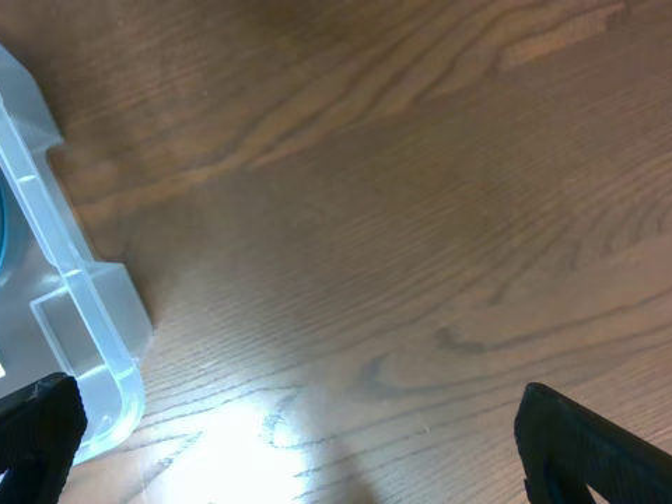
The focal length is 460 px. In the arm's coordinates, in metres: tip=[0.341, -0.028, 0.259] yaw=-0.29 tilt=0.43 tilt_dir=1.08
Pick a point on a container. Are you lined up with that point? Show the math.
Container: at (62, 315)
Spot straight below the gripper: (263, 290)
Error right in the picture ~ -0.153 m
Error up in the picture ~ -0.020 m
Picture right, in the arm's axes = (cos(yaw), sin(yaw)) = (cos(-0.29), sin(-0.29)) = (0.958, -0.286)
Picture up, in the arm's axes = (-sin(yaw), cos(yaw)) = (0.286, 0.958)
Move = error right * picture right + error up * picture up = -0.153 * (0.958, -0.286) + (-0.020) * (0.286, 0.958) = (-0.152, 0.025) m
Target = tip + move = (0.341, -0.028) + (-0.152, 0.025) = (0.189, -0.003) m
Length of the move = sqrt((-0.152)**2 + 0.025**2) = 0.154 m
Lined up (within 0.02 m)? 0.154 >= 0.02, so no
